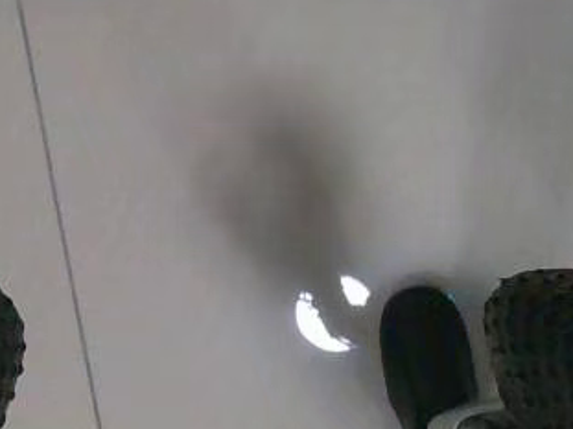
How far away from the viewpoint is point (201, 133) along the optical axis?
631mm

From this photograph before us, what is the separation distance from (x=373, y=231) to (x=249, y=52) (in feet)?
0.58

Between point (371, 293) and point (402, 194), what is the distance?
8.4 cm

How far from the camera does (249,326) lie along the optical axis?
2.061 ft

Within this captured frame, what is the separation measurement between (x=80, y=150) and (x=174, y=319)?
16.6 centimetres

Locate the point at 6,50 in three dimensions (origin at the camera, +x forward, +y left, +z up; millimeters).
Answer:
(640, 244, 143)

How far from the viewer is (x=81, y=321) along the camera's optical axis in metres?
0.63

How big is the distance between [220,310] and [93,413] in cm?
14.5

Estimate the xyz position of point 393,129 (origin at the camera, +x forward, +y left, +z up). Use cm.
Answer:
(62.5, -8.4, 6.7)

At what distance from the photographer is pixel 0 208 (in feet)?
2.09

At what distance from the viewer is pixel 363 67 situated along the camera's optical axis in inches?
24.65

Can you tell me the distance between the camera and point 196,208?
0.63 m

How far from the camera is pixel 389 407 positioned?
24.54 inches

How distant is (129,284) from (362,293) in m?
0.20

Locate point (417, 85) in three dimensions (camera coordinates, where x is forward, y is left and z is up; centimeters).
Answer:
(62.4, -10.3, 10.2)

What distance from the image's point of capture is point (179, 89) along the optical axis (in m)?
0.63

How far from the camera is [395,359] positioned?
0.61 metres

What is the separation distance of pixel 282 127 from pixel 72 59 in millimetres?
190
